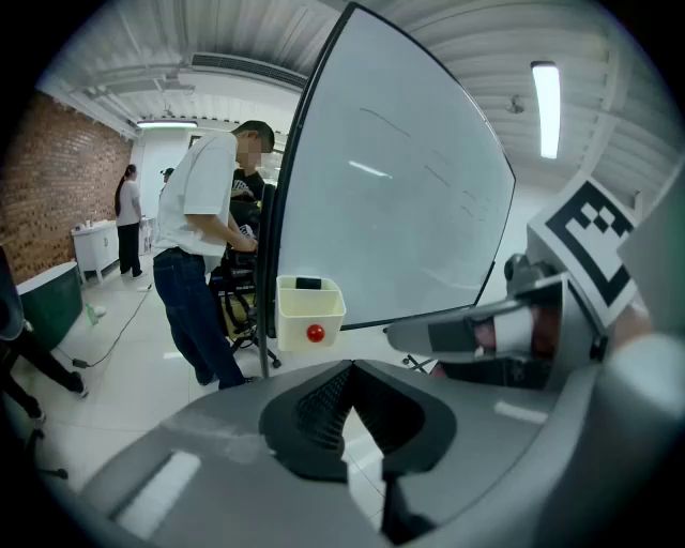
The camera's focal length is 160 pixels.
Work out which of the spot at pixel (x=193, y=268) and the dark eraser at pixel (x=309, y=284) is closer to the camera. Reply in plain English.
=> It looks like the dark eraser at pixel (x=309, y=284) is nearer.
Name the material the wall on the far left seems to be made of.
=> Reddish-brown brick
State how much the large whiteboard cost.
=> The photo doesn't show what the whiteboard cost, so I can't tell.
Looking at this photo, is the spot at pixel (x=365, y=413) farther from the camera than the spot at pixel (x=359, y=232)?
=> No.
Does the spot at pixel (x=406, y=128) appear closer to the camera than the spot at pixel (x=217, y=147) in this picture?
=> Yes.
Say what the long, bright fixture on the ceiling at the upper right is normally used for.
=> Lighting the room
